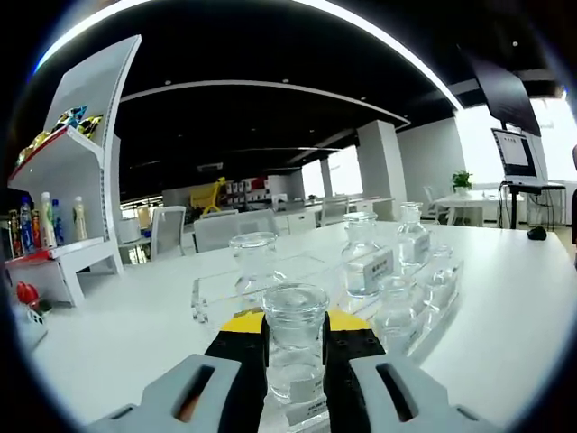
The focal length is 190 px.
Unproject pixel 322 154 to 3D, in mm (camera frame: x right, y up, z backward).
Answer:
(841, 1971, -5473)

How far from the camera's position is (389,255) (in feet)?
0.609

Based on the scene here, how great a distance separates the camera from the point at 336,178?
17.927 ft

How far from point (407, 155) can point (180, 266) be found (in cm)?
548.5

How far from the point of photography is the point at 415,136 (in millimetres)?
3999

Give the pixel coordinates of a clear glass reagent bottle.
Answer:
(295, 347)

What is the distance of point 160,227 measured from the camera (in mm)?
992

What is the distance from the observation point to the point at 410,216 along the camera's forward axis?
242mm

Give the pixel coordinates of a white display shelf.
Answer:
(68, 171)

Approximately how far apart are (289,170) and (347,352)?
5858 mm

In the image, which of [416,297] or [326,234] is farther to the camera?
[326,234]

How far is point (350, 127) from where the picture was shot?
14.015ft

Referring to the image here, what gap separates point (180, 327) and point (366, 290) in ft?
0.981

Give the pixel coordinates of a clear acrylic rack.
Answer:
[213, 302]

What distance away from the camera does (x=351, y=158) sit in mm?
5157

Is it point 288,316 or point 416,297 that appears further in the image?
point 416,297

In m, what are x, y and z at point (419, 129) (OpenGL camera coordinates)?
(3.305, 2.393, -3.810)

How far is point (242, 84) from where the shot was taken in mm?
2147

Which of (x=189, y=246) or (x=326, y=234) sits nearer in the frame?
(x=326, y=234)

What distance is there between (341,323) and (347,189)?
558.2cm
